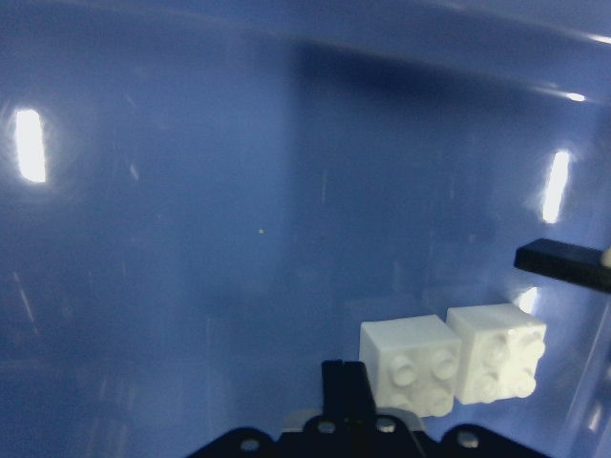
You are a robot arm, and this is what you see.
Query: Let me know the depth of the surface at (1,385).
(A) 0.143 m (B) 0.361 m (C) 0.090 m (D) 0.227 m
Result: (A)
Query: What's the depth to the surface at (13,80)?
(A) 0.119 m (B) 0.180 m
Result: (A)
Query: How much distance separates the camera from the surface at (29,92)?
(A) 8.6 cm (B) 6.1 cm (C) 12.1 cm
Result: (C)
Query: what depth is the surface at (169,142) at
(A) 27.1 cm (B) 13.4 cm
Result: (B)
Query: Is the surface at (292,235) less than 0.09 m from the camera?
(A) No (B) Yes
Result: (A)
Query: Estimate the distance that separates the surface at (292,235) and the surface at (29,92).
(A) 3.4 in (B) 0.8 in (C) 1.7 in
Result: (A)
